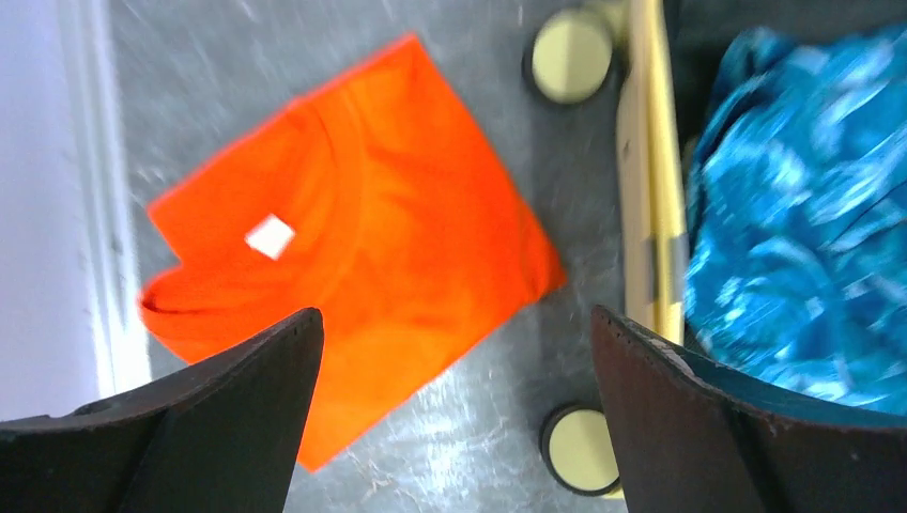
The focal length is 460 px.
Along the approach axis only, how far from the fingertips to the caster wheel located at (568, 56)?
7.3 in.
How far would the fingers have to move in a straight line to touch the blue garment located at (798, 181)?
9.2 in.
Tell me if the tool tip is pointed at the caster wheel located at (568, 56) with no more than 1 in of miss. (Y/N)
N.
